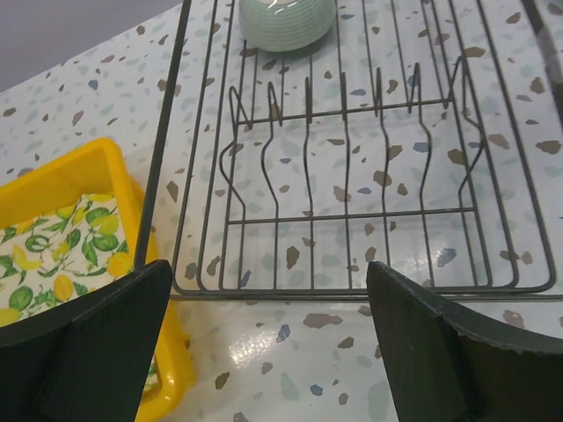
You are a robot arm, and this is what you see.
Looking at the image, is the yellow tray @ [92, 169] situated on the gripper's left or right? left
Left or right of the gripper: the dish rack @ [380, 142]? right
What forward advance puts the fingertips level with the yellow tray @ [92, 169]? about 17.4 centimeters
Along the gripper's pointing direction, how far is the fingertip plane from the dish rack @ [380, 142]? about 19.2 centimeters
